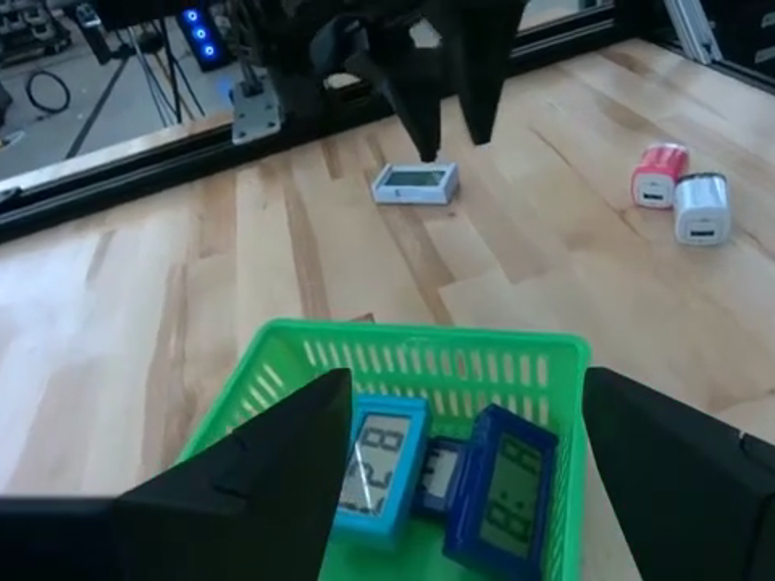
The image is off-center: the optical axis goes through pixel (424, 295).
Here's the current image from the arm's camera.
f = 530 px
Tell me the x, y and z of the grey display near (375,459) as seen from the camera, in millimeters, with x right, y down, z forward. (-20, 67, 214)
